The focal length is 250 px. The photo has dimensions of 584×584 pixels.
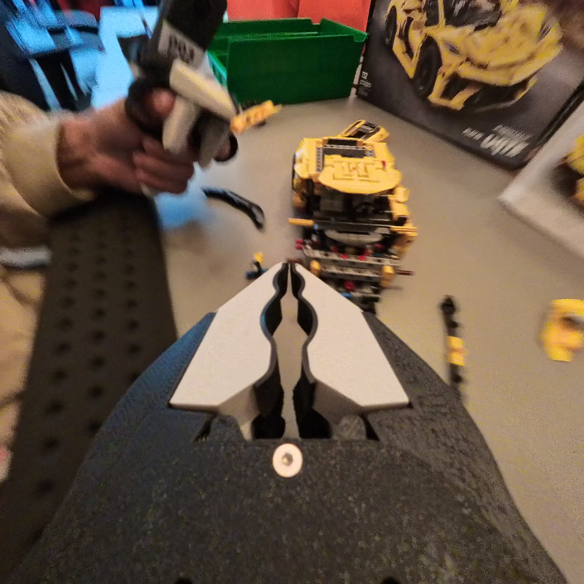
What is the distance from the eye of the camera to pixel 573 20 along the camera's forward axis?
282mm

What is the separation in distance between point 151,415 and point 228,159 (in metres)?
0.258

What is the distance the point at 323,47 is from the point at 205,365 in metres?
0.636

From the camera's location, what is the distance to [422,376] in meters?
0.071

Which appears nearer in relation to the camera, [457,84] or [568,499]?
[568,499]

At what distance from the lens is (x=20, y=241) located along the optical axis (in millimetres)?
266

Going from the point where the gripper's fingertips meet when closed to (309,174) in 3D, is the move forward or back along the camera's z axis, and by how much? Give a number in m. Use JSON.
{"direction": "forward", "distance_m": 0.112}

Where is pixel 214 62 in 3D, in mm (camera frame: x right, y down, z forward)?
(-167, -494, 528)

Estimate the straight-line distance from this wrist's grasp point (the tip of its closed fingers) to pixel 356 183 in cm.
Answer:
12.3

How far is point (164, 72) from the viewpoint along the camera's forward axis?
0.183m

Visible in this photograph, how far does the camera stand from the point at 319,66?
19.49 inches

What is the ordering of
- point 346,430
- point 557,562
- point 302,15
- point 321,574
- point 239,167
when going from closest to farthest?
point 321,574 → point 346,430 → point 557,562 → point 239,167 → point 302,15

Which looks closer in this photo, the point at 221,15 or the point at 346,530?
the point at 346,530

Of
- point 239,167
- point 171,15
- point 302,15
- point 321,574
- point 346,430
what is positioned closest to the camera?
point 321,574

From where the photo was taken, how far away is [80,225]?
0.838 ft

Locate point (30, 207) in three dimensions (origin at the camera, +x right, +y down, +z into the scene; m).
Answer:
(-0.259, -0.084, 0.243)

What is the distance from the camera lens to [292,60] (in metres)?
0.470

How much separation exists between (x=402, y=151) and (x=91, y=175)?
44.1 centimetres

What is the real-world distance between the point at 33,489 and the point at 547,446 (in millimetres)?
307

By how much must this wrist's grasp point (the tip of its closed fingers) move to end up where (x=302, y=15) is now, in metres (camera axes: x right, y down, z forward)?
(0.027, -0.648, 0.435)

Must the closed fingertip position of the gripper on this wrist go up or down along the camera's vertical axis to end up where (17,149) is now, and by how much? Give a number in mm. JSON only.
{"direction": "up", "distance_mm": 118}

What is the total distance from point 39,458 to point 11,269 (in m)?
0.242

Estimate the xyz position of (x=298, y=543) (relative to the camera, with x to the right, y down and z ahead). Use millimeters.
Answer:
(1, 41, 40)

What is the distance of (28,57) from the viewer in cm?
68.6

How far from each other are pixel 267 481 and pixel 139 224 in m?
0.289

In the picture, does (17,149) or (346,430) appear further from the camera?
(17,149)

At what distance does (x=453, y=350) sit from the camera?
193 mm
